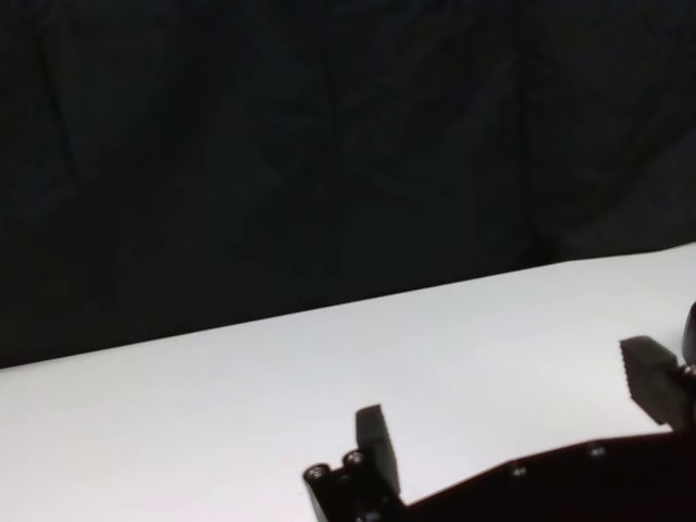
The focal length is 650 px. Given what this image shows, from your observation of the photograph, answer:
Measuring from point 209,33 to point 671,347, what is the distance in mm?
391

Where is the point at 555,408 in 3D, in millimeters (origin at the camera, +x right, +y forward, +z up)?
(112, 369, -76)

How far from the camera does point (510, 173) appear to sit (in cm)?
58.5

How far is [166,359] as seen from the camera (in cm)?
53.2

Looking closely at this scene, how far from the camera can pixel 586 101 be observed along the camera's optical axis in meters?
0.562

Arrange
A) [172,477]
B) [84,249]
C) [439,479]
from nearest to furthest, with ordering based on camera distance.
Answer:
[439,479] < [172,477] < [84,249]

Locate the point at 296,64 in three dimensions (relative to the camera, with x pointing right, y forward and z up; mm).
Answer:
(-46, 505, 160)

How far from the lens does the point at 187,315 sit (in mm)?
567

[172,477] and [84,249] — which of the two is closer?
[172,477]

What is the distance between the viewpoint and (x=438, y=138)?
55.3 centimetres

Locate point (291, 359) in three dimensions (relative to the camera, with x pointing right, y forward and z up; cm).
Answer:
(-4.8, 49.3, -6.5)

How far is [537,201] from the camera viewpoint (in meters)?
0.607

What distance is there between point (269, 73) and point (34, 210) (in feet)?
0.695

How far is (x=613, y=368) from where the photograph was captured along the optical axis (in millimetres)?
401

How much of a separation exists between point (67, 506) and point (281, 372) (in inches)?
6.42

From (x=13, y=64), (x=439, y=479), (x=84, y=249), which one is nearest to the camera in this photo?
(x=439, y=479)

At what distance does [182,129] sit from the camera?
0.514m

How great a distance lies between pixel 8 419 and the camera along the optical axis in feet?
1.554

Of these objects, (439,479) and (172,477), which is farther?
(172,477)

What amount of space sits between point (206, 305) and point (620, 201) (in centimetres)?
37.8

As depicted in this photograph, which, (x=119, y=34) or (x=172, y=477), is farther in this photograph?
(x=119, y=34)

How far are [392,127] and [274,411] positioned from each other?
0.254 metres

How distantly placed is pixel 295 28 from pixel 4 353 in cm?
35.5
